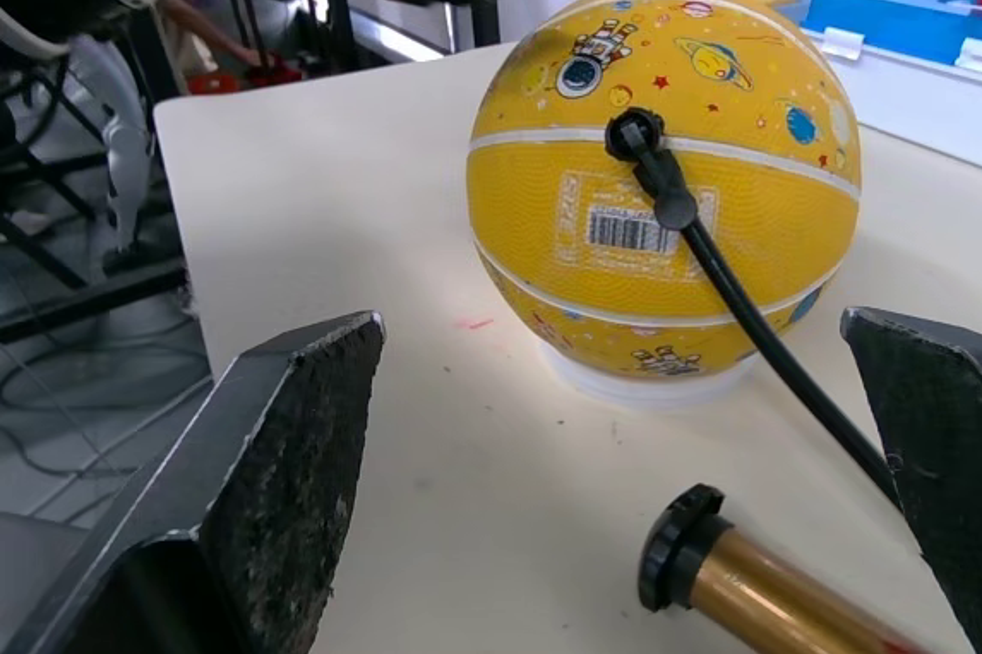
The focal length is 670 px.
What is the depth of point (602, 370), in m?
0.310
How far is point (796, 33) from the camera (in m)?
0.251
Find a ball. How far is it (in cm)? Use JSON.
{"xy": [610, 286], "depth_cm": 24.0}
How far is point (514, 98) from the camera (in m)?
0.253
